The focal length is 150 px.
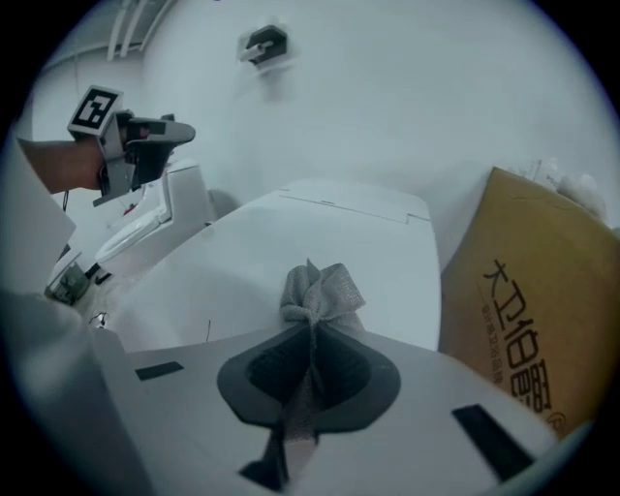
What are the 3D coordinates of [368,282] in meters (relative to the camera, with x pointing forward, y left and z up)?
(0.155, -0.065, -0.039)

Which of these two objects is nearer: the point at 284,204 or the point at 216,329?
the point at 216,329

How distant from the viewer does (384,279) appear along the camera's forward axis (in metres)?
0.156

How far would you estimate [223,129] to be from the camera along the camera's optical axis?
62.8 centimetres

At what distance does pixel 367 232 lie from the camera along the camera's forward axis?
0.753 feet

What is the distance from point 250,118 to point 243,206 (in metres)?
0.564

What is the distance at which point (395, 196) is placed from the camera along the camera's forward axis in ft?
1.165

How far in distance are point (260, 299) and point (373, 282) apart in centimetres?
12.7

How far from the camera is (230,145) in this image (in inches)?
26.68

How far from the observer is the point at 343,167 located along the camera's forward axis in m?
0.501

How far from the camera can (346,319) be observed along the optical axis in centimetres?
12.0

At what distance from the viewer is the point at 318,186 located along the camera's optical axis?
419 mm

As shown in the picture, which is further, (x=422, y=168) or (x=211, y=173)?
(x=211, y=173)

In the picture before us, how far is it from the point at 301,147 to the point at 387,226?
498 mm

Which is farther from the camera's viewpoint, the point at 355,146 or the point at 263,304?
the point at 355,146

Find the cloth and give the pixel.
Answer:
[324, 289]

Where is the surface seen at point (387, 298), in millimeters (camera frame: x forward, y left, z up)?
(137, -80, -53)

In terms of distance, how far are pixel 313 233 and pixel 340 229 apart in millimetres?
47
